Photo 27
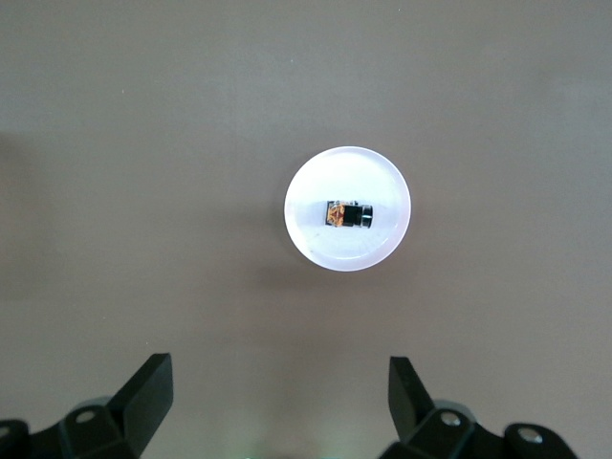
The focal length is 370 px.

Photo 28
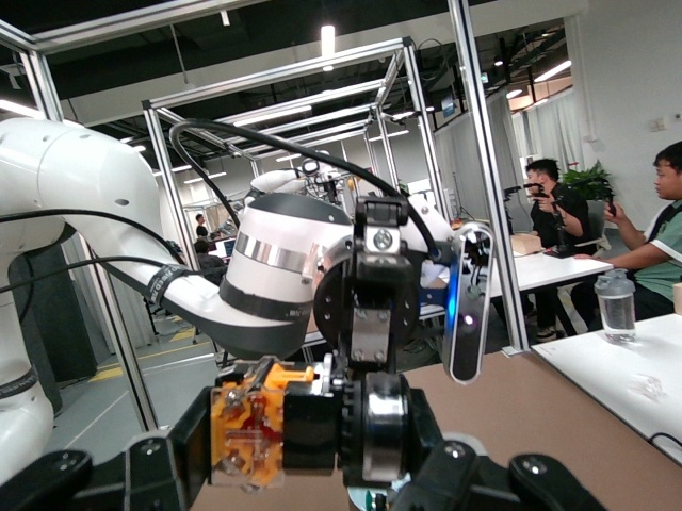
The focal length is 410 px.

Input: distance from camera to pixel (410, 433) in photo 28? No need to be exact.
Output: 13 cm or so.
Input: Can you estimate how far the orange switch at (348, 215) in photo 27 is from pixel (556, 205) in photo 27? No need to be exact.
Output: About 33 cm apart.
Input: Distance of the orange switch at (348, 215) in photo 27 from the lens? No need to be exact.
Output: I'd say 53 cm.
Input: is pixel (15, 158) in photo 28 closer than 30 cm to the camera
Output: No.
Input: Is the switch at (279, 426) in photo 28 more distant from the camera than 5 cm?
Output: Yes.
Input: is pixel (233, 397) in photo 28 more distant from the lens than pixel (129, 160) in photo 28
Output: No.
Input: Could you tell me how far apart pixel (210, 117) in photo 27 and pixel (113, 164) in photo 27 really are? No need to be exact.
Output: Looks like 16 cm.
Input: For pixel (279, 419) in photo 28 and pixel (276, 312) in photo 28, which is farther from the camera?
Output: I'd go with pixel (276, 312) in photo 28.
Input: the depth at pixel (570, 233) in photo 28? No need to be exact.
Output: 226 cm or so.
